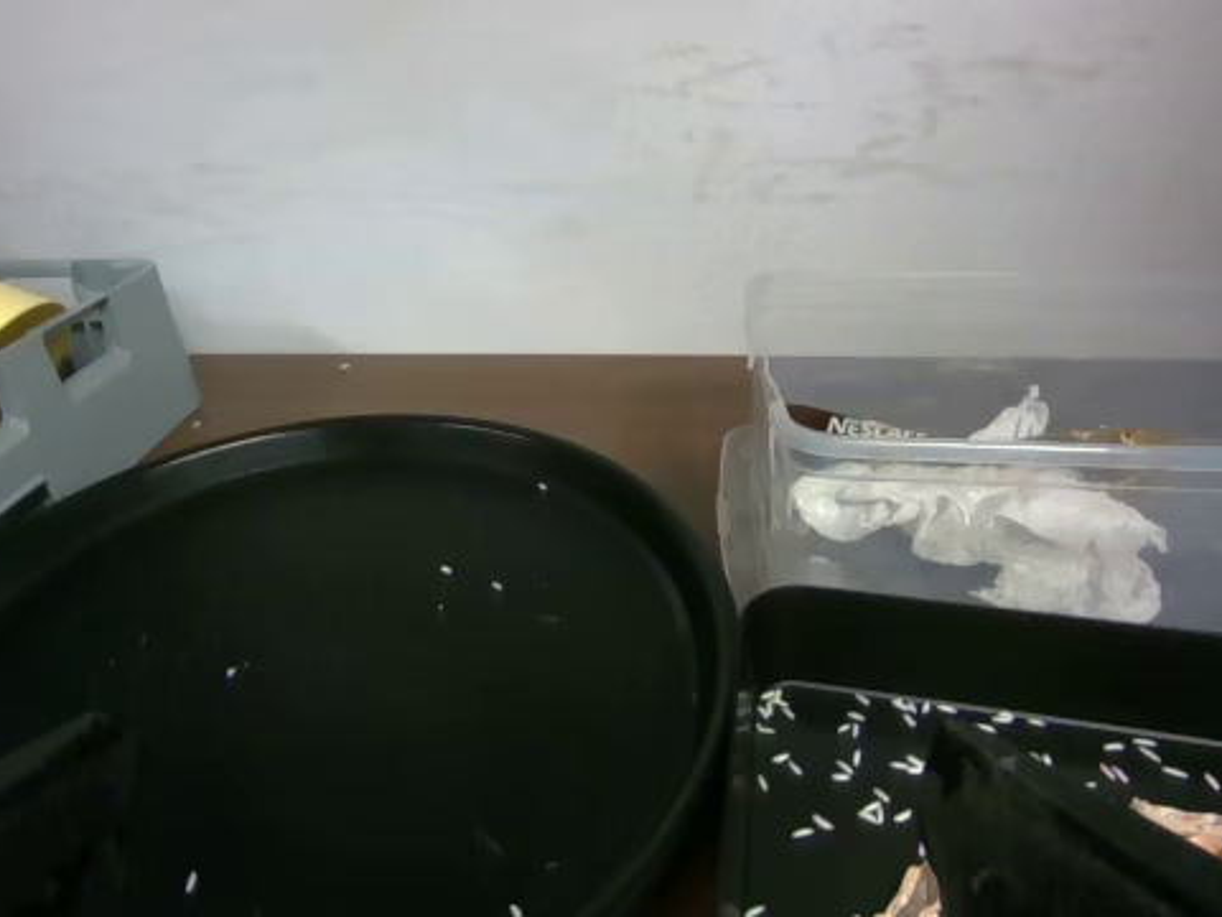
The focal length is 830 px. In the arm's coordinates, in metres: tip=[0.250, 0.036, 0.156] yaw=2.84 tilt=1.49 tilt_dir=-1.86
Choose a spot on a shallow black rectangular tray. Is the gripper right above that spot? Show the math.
Shallow black rectangular tray: pixel (1093, 683)
Going straight down, the gripper lands: below the image
Offset right in the image ≈ 0.193 m
Offset up in the image ≈ 0.151 m
Image right, in the arm's axes = (cos(yaw), sin(yaw)) = (cos(2.84), sin(2.84)) = (-0.955, 0.297)
Image up, in the arm's axes = (-sin(yaw), cos(yaw)) = (-0.297, -0.955)
Move = offset right × image right + offset up × image up = 0.193 × (-0.955, 0.297) + 0.151 × (-0.297, -0.955) = (-0.229, -0.087) m
New position = tip + move = (0.250, 0.036) + (-0.229, -0.087) = (0.021, -0.051) m
Distance to move = √((-0.229)² + (-0.087)²) = 0.245 m
Lined up (within 0.02 m)? 0.245 ≥ 0.02, so no
